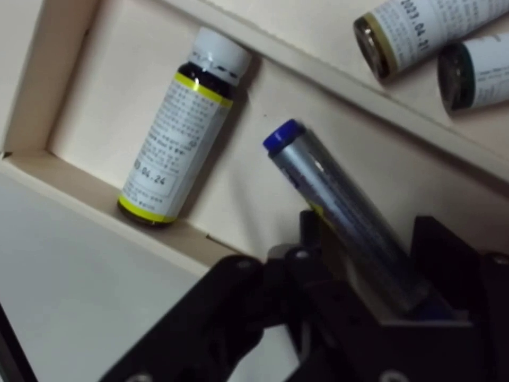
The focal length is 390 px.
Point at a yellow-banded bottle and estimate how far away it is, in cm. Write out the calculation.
Location: (175, 138)
Edges: (142, 218), (228, 38)
Size in the image = sqrt((228 - 142)^2 + (218 - 38)^2) = 199 px
Actual size ≈ 7.4 cm
Depth = focal length * actual size / size in the image = 390 * 7.4 / 199 = 14.5 cm
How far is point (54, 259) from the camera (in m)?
0.186
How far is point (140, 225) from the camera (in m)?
0.153
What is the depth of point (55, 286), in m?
0.189
